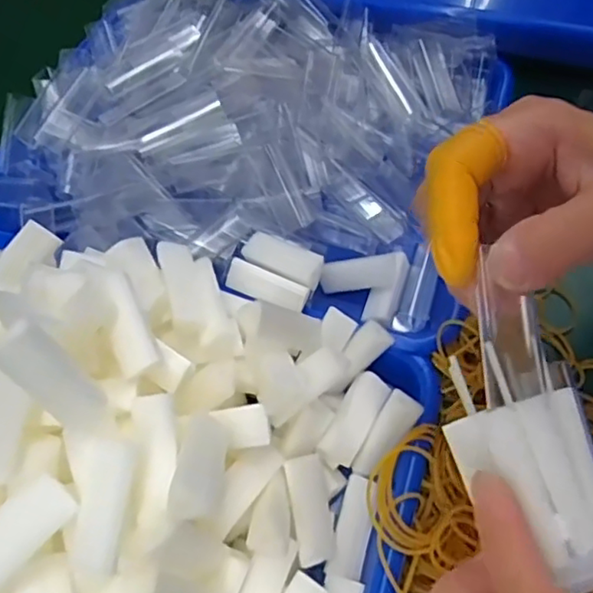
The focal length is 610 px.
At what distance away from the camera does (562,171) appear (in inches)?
8.22

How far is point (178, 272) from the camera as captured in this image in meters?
0.312

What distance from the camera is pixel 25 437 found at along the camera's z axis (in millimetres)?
261

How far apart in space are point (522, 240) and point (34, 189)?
0.331m

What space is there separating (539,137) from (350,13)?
0.864 feet

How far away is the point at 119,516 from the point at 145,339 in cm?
6.8

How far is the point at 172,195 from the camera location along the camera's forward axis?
14.60 inches

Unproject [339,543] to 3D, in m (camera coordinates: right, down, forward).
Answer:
(0.022, 0.115, 0.305)

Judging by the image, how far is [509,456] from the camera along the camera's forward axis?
0.184 metres

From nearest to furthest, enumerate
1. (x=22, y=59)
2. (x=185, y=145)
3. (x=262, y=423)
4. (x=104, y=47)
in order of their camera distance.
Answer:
1. (x=262, y=423)
2. (x=185, y=145)
3. (x=104, y=47)
4. (x=22, y=59)

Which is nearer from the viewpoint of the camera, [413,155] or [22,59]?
[413,155]

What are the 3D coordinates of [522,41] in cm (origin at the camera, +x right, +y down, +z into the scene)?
(16.7, -18.9, 41.6)

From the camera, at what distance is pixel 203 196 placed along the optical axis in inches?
14.57

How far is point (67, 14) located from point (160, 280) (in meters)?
1.307

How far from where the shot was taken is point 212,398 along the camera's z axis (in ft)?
0.954

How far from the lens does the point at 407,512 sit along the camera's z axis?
29.8 centimetres

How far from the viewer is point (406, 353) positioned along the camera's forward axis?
333 mm

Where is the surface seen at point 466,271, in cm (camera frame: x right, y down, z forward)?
(5.6, -0.9, 19.7)

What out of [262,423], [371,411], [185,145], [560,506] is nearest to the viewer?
[560,506]

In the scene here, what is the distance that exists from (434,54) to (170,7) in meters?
0.199

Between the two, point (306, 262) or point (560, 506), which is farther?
point (306, 262)

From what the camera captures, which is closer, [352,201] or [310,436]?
[310,436]

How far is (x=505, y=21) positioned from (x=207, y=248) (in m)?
0.269
